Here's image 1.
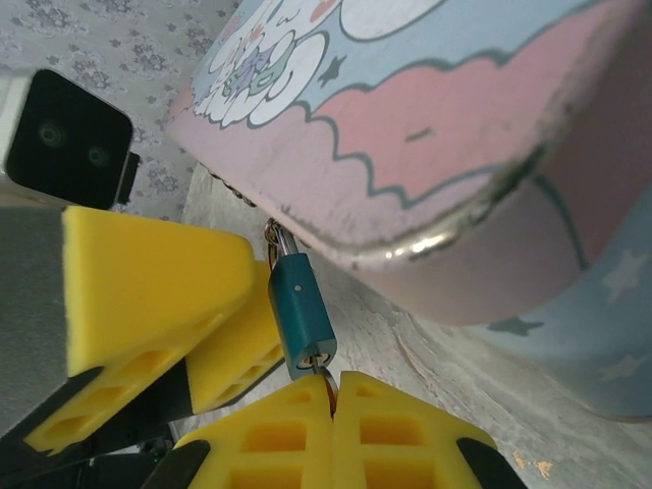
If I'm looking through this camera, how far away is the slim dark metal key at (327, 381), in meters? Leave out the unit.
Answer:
0.088
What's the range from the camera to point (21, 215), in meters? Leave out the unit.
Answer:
0.083
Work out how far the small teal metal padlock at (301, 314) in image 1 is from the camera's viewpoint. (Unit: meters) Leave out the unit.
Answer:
0.092
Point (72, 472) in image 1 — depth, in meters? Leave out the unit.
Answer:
0.331
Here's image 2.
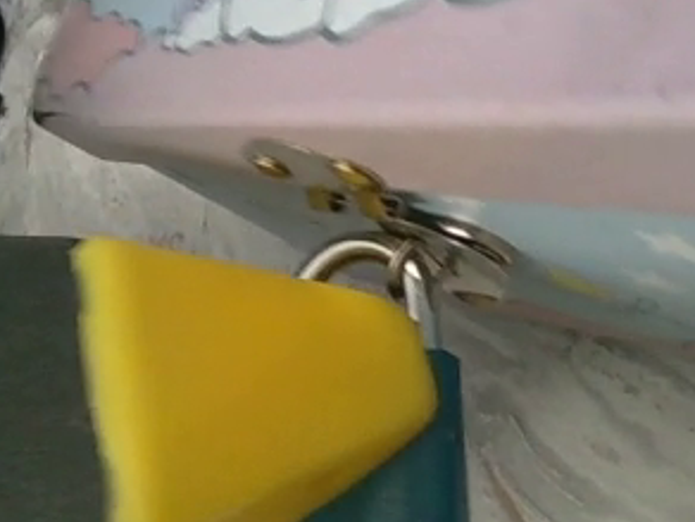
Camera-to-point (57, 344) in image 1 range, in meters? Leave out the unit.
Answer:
0.073
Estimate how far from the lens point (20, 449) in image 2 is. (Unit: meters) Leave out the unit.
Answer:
0.092
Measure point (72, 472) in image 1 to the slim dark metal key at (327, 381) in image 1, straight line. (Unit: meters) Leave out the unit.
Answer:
0.362
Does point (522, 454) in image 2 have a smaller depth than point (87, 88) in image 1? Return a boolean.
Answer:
true
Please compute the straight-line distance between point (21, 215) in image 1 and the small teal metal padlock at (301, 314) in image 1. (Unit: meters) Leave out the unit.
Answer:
0.063
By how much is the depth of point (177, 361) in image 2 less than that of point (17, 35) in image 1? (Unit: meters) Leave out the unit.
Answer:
0.430
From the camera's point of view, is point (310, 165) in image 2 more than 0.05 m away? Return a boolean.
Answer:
true
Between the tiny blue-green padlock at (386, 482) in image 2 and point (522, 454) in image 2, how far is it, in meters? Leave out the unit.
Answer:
0.086
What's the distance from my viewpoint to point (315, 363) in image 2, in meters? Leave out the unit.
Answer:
0.099
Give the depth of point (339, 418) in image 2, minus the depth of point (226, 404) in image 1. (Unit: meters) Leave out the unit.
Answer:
-0.054
